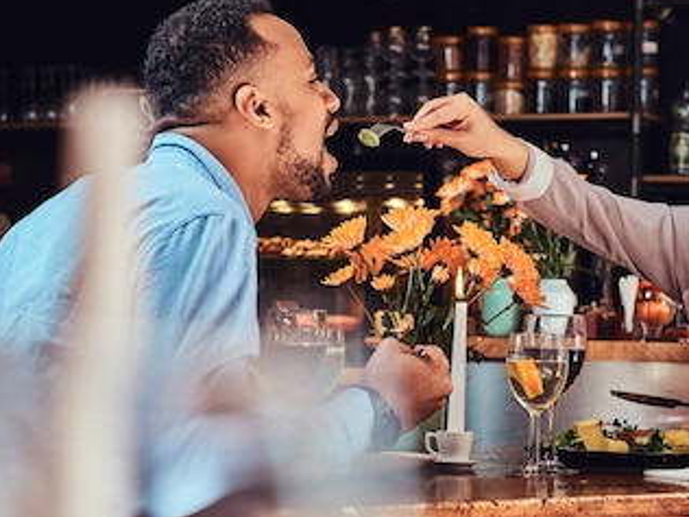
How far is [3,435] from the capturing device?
18.2 inches

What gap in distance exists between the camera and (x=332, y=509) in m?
0.71

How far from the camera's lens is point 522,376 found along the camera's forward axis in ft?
6.98

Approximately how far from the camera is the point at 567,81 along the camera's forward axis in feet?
19.2

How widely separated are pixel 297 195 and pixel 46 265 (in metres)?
0.72

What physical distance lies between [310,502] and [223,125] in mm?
1993

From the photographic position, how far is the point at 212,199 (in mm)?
2190

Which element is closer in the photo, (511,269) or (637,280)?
(511,269)

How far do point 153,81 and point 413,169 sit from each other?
359cm

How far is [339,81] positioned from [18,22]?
5.64ft

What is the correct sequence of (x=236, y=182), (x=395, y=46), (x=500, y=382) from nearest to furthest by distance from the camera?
(x=236, y=182)
(x=500, y=382)
(x=395, y=46)

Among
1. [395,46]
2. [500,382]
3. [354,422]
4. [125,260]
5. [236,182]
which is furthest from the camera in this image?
[395,46]

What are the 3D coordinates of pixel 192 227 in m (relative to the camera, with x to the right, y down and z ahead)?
(-0.19, -0.04, 2.15)

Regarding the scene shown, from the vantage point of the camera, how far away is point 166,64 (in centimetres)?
266

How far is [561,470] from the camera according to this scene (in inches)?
87.6

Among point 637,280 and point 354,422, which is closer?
point 354,422

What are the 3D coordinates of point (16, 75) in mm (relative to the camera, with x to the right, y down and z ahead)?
(-1255, -701, 6751)

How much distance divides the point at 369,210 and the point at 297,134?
3.49 metres

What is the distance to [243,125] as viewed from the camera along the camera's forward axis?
2.63 metres

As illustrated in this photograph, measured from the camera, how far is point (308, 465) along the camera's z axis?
0.67 meters

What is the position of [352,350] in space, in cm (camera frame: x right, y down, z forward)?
(2, 21, 398)

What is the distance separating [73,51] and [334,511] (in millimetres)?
6441

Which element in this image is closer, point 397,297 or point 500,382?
point 397,297
